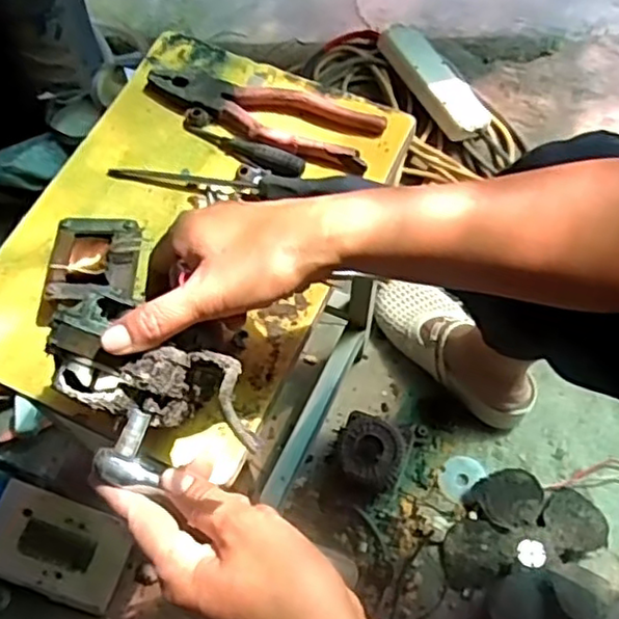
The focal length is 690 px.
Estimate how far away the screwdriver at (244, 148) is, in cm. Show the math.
Edge pixels: (184, 117), (302, 175)
Actual size parallel to the image plane ≈ 10.3 cm
Size in pixels = √((302 − 184)² + (175 − 117)²) = 131 px
Depth = focal length × actual size ÷ size in pixels = 690 × 10.3 ÷ 131 = 54.3 cm
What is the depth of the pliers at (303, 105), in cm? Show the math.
Edge pixels: (151, 70), (378, 136)
Actual size parallel to the image plane ≈ 19.2 cm
Size in pixels = √((378 − 151)² + (136 − 70)²) = 236 px
Depth = focal length × actual size ÷ size in pixels = 690 × 19.2 ÷ 236 = 56.1 cm
